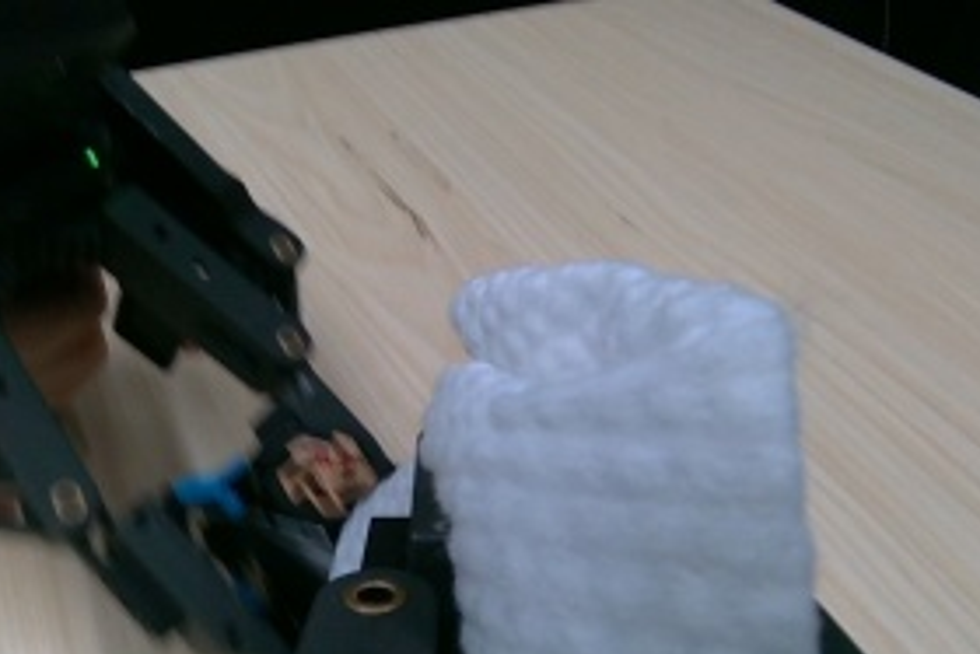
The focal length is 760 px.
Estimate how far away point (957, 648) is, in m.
0.191
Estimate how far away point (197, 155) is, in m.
0.160
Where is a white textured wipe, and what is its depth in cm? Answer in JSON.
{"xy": [614, 561], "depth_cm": 6.6}
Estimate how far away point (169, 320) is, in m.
0.164
